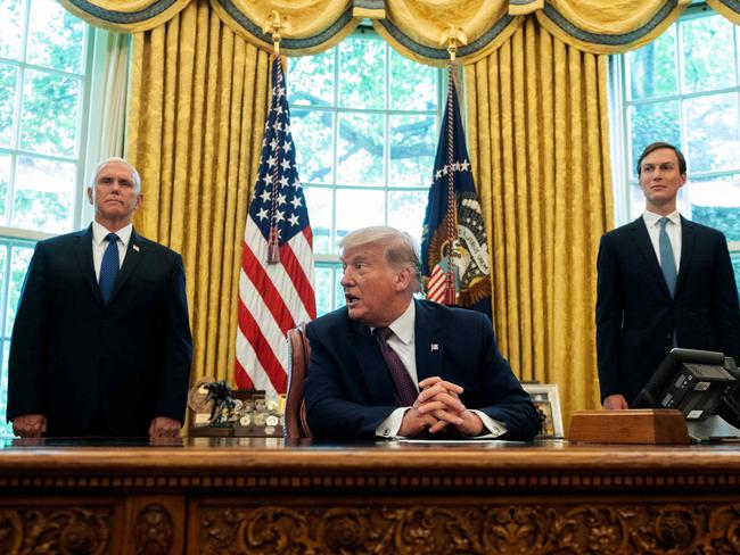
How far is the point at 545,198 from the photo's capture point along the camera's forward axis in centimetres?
495

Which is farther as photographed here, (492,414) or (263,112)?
(263,112)

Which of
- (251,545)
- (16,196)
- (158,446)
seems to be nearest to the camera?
(251,545)

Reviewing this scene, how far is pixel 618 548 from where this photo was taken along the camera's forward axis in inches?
42.1

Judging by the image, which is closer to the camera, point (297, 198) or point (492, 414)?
point (492, 414)

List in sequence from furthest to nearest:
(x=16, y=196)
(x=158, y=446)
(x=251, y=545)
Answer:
(x=16, y=196) > (x=158, y=446) > (x=251, y=545)

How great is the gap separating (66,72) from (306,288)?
188 cm

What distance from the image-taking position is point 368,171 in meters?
5.31

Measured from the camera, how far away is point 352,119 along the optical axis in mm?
5348

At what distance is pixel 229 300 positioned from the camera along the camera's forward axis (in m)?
4.62

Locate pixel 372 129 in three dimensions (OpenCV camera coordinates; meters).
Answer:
(0.02, -0.96, 5.36)

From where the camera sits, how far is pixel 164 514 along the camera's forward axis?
1.02 meters

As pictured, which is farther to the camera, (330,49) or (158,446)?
(330,49)

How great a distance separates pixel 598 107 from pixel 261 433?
283 centimetres

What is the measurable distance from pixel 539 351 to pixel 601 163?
1217 mm

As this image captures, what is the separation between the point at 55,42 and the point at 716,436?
4.26 metres

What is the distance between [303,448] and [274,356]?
11.0 ft

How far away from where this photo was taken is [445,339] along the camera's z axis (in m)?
2.25

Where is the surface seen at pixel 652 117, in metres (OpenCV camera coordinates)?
(1.81, -1.02, 5.30)

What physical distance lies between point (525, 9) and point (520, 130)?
72 centimetres

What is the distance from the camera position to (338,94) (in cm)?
534

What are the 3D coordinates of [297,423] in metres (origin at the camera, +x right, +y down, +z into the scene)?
(-0.21, 0.43, 2.41)

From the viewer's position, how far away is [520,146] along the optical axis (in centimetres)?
498
